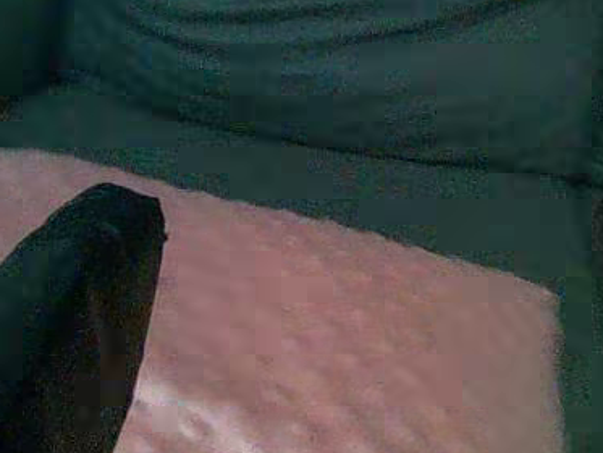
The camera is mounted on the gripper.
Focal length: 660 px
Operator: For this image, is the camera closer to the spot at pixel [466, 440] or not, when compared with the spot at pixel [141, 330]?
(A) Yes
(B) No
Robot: B
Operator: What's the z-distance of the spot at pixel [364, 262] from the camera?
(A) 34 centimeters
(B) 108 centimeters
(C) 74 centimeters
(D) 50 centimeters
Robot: A
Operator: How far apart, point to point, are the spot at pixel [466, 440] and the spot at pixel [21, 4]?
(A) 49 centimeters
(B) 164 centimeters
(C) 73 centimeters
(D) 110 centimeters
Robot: A
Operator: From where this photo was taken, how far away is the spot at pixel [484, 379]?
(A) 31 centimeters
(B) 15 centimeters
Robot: A
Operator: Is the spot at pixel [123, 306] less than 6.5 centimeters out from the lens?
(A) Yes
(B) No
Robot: B
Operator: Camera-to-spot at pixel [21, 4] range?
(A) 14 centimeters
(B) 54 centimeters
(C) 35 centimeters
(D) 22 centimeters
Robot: B
